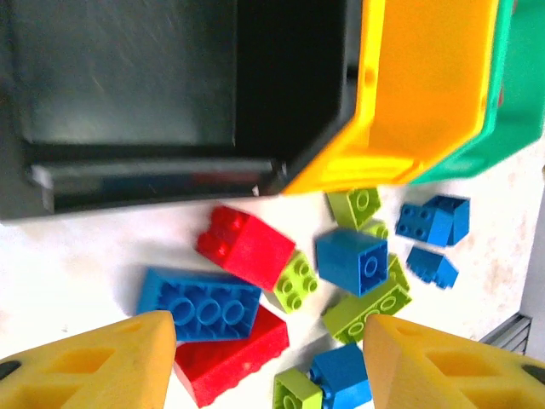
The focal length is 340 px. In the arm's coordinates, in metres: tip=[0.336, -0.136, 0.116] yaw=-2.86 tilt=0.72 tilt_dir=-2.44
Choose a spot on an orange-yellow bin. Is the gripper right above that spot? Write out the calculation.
Orange-yellow bin: pixel (430, 83)
Going straight down, the gripper lands at: (145, 244)
Offset right in the image ≈ 0.174 m
Offset up in the image ≈ 0.092 m
Image right, in the arm's axes = (cos(yaw), sin(yaw)) = (cos(-2.86), sin(-2.86)) = (-0.961, -0.278)
Image up, in the arm's axes = (-sin(yaw), cos(yaw)) = (0.278, -0.961)
Move = offset right × image right + offset up × image up = 0.174 × (-0.961, -0.278) + 0.092 × (0.278, -0.961) = (-0.142, -0.137) m
Target = tip + move = (0.336, -0.136) + (-0.142, -0.137) = (0.194, -0.273) m
Distance to move = √((-0.142)² + (-0.137)²) = 0.197 m
Lined up (within 0.02 m)? 0.197 ≥ 0.02, so no
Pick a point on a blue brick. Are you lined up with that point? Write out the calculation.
Blue brick: pixel (213, 307)
Going straight down, the gripper lands at: (145, 244)
Offset right in the image ≈ 0.027 m
Offset up in the image ≈ -0.035 m
Image right, in the arm's axes = (cos(yaw), sin(yaw)) = (cos(-2.86), sin(-2.86)) = (-0.961, -0.278)
Image up, in the arm's axes = (-sin(yaw), cos(yaw)) = (0.278, -0.961)
Move = offset right × image right + offset up × image up = 0.027 × (-0.961, -0.278) + (-0.035) × (0.278, -0.961) = (-0.036, 0.026) m
Target = tip + move = (0.336, -0.136) + (-0.036, 0.026) = (0.300, -0.110) m
Distance to move = √((-0.036)² + 0.026²) = 0.044 m
Lined up (within 0.02 m)? 0.044 ≥ 0.02, so no
